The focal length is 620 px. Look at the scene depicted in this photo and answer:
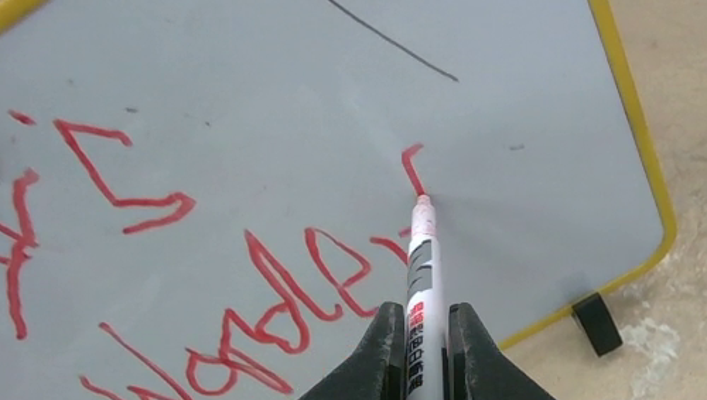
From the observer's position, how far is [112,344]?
0.230 metres

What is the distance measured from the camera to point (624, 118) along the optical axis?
202 millimetres

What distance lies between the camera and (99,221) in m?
0.200

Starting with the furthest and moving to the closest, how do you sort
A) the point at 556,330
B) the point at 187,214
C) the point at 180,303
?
the point at 556,330, the point at 180,303, the point at 187,214

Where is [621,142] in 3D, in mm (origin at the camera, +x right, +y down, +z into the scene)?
(94, -21, 207)

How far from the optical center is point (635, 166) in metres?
0.213

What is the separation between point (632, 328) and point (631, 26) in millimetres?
170

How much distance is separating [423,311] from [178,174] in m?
0.090

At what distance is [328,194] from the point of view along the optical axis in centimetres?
20.5

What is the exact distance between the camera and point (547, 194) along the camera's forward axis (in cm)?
21.5

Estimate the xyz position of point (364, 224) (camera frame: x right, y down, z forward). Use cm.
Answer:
(0.4, 0.9, 21.4)

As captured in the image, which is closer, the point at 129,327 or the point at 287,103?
the point at 287,103

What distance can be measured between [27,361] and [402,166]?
149 mm

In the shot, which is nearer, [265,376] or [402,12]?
[402,12]

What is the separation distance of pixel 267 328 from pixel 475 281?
0.268 ft

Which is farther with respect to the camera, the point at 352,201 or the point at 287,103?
the point at 352,201

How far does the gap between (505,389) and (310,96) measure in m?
0.116

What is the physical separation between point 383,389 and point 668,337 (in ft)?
0.687

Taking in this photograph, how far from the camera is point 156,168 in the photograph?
0.193 metres

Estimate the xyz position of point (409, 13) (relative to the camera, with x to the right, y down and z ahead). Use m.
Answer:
(0.016, -0.052, 0.176)

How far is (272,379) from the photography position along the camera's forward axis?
252mm

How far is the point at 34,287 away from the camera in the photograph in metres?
0.211

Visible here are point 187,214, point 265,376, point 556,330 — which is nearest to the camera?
point 187,214
